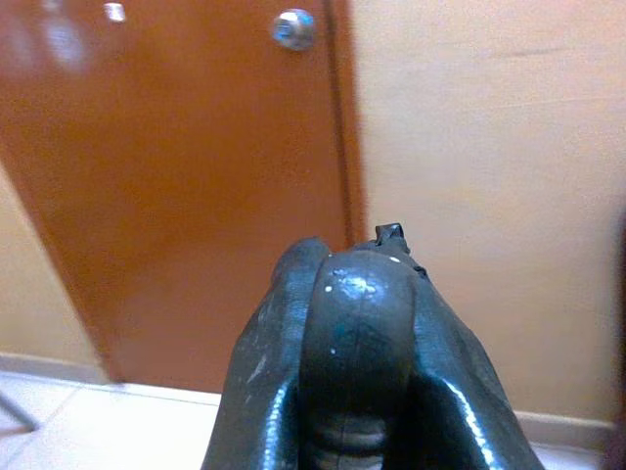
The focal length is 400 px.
> What is the distance between the camera and pixel [514, 50]?
[1] 1313 mm
[2] 852 mm
[3] 553 mm
[4] 2023 mm
3
> Determine whether pixel [389, 107] is located at a distance greater than 300 mm from the camera.
[1] No
[2] Yes
2
> Along the viewing direction, how far away is pixel [609, 164]?
[1] 864 mm
[2] 396 mm
[3] 585 mm
[4] 1277 mm
3
> Which one is deeper in the image, pixel [433, 35] or pixel [110, 340]?
[1] pixel [110, 340]
[2] pixel [433, 35]
1
> Tell me the distance from the viewpoint to pixel [520, 62].
[1] 557 mm
[2] 275 mm
1
